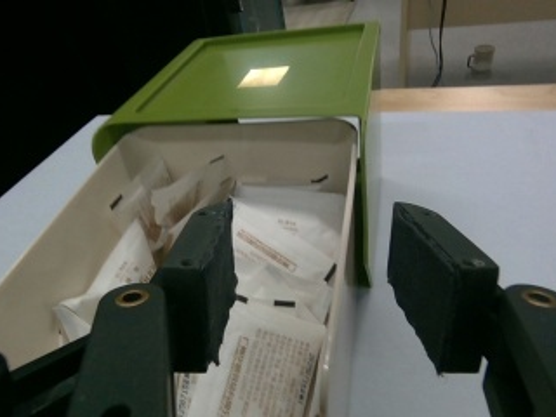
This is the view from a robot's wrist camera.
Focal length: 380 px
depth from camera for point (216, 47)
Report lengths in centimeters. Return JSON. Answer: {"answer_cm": 27.2}
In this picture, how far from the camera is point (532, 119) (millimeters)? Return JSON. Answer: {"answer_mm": 345}
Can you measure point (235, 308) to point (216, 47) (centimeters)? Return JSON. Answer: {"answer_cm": 19.5}
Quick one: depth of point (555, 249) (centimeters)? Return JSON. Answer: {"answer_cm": 24.2}
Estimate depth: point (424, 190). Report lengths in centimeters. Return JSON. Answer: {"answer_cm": 30.4}
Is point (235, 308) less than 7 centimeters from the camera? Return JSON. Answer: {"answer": false}
